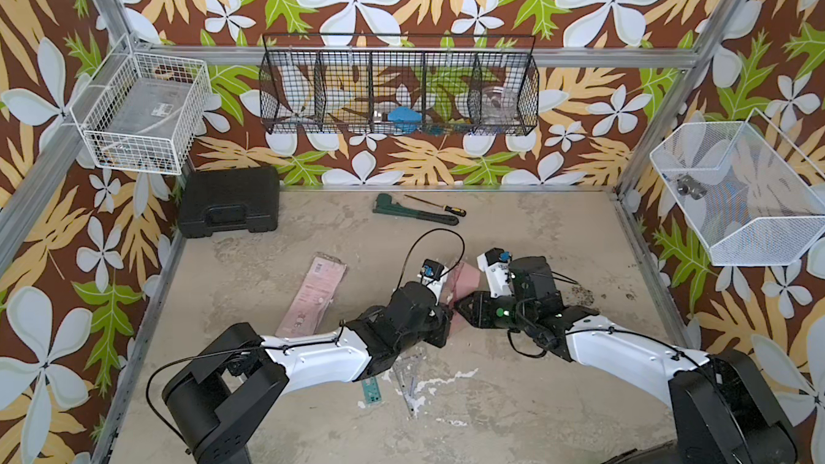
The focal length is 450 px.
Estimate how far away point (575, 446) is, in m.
0.82
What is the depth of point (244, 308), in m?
1.01
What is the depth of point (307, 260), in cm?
108.9
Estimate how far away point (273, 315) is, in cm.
98.9
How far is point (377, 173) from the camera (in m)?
1.25
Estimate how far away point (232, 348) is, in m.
0.49
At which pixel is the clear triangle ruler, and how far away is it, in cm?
(407, 371), 91.0 cm
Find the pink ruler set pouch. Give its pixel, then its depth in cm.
(307, 309), 98.5 cm
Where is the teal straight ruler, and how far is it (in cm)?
(372, 388), 88.9 cm
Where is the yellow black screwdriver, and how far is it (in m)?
(460, 212), 1.161 m
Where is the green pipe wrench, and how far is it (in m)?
(385, 203), 1.179 m
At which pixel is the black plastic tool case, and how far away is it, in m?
(239, 199), 1.188 m
